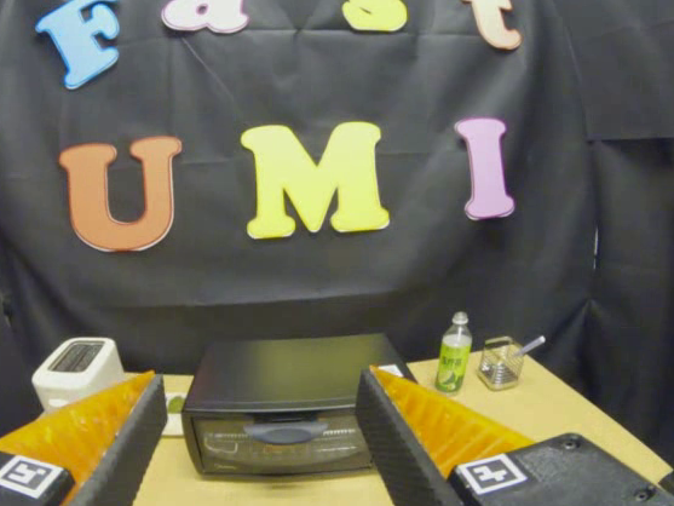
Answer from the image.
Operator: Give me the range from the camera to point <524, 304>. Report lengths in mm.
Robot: 1077 mm.
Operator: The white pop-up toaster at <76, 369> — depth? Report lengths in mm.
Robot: 530 mm.
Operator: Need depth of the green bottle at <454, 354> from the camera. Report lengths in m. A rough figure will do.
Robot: 0.73 m.
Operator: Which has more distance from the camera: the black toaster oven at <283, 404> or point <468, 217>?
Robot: Point <468, 217>.
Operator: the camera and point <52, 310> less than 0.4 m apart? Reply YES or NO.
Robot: NO.
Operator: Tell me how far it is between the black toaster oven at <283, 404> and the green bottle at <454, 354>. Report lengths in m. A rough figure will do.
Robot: 0.40 m.
